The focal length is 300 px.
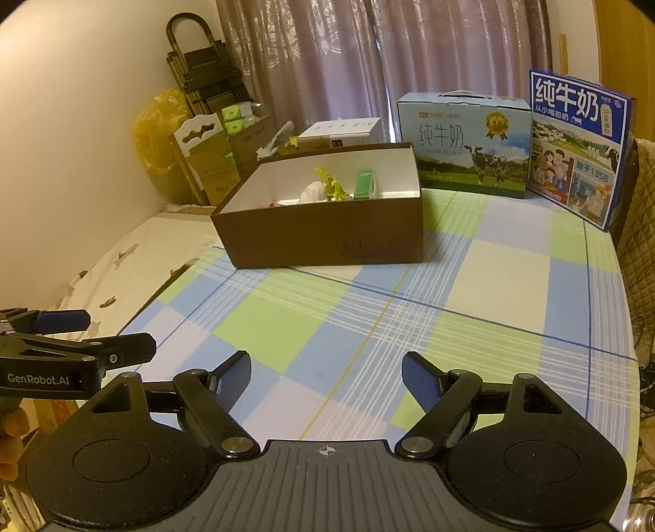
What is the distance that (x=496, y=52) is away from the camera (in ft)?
2.995

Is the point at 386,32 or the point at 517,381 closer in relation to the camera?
the point at 517,381

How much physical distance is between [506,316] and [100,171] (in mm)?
1866

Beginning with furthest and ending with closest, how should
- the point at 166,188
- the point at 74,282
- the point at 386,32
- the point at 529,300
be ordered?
the point at 166,188
the point at 74,282
the point at 386,32
the point at 529,300

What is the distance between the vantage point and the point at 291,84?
5.195 feet

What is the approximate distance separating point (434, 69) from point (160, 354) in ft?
5.166

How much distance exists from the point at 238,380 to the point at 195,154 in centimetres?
136.3

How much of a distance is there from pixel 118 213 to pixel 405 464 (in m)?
1.907

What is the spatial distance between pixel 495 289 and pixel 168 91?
1.850 metres

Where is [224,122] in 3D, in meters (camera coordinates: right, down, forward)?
(-0.561, -0.881, 1.446)

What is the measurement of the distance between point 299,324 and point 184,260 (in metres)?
0.937

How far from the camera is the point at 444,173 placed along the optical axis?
0.595m

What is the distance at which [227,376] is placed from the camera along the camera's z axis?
102 mm

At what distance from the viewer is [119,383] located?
0.072m

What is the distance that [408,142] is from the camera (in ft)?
1.862

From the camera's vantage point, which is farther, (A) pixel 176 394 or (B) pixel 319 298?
(B) pixel 319 298

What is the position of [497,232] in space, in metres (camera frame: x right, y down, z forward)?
(0.306, -0.092, 0.486)

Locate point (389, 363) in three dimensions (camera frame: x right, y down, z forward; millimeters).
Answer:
(74, 96, 354)

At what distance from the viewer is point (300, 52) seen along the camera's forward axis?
4.569 ft

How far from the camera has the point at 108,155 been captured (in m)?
1.267

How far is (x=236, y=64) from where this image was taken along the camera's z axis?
5.455 ft

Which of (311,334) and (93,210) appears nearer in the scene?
(311,334)

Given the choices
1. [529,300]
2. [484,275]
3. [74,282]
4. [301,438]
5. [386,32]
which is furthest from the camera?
[74,282]
